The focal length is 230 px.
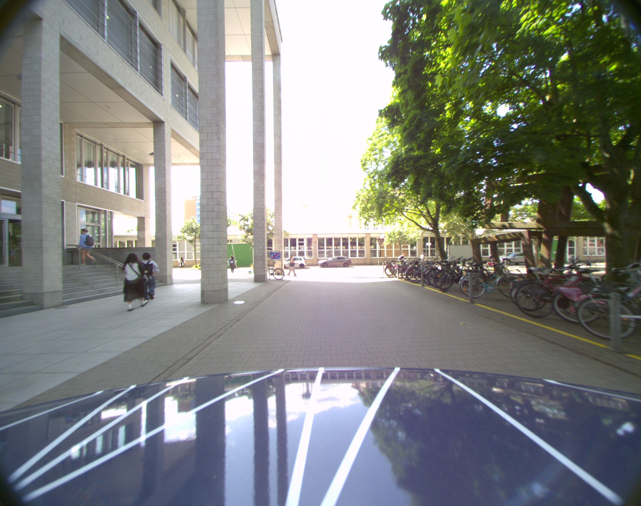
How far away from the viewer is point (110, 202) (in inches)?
581

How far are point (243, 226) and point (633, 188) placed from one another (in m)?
29.2

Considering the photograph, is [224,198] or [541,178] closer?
[541,178]

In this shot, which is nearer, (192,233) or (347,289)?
(347,289)

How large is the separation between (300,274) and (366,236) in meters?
15.1

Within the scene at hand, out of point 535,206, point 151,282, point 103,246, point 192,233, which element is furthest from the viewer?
point 192,233

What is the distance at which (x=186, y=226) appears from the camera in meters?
29.7

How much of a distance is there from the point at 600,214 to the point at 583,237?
2672 millimetres

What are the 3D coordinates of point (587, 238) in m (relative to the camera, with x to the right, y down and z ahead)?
(9.47, -0.62, 8.03)

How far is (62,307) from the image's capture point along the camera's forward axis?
24.0 feet

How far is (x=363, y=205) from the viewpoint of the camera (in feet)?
52.9

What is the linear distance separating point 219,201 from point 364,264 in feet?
92.0

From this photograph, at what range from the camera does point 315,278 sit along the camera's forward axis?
1565cm

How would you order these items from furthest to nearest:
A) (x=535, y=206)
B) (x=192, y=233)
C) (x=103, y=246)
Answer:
1. (x=192, y=233)
2. (x=103, y=246)
3. (x=535, y=206)

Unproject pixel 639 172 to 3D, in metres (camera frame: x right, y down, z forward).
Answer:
(9.98, -2.60, 7.07)

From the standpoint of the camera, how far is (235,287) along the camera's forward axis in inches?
440

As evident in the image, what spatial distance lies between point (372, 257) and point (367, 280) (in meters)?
20.1

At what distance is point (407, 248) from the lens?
3330 centimetres

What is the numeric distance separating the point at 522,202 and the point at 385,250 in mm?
29307

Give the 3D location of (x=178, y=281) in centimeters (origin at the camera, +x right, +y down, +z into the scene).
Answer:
(-946, 174, 1490)

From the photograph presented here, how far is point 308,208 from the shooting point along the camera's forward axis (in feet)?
208

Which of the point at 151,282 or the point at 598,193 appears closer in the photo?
the point at 598,193

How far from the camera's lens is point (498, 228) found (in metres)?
10.2
